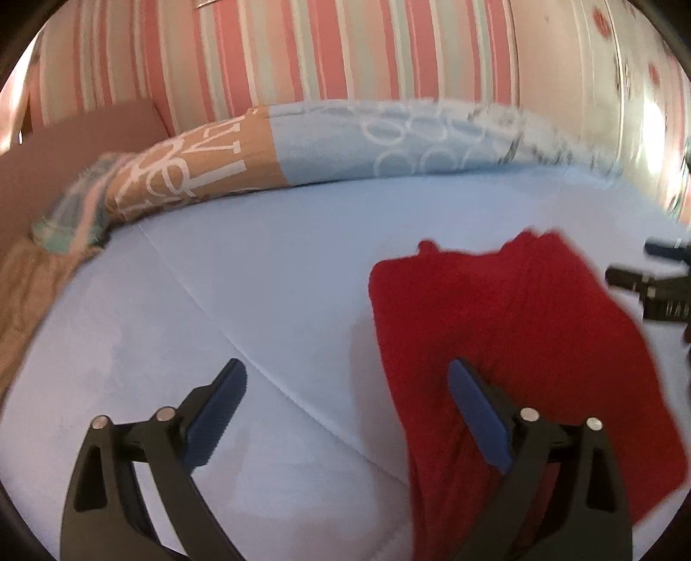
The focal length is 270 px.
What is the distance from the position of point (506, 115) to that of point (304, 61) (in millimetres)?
1069

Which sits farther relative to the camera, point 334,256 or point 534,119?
point 534,119

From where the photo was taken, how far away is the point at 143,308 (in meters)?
0.270

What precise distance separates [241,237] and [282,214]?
87mm

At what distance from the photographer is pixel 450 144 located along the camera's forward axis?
0.495 metres

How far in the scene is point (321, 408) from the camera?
0.166 metres

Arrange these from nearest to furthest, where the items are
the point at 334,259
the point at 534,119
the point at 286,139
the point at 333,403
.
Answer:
the point at 333,403, the point at 334,259, the point at 286,139, the point at 534,119

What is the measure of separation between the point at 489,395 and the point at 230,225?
45.4 cm

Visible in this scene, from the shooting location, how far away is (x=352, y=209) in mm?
416

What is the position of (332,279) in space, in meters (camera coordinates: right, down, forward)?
(-0.014, -0.004, 0.278)

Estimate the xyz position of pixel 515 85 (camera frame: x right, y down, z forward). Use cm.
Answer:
(107.8, -125.6, 106.5)

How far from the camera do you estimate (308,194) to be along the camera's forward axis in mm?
495

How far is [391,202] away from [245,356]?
333mm

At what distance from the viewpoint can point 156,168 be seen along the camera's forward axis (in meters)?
0.496

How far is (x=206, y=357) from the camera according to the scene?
207 mm

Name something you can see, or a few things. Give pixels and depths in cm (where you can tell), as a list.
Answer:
- red ribbed knit garment (518, 345)
- striped pink wall (302, 56): 102.1 cm
- light blue bed sheet (258, 302): 26.1 cm
- rolled patterned quilt (345, 146): 49.6 cm
- brown headboard (64, 151)

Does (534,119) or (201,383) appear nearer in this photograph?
(201,383)

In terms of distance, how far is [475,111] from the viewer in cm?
61.9
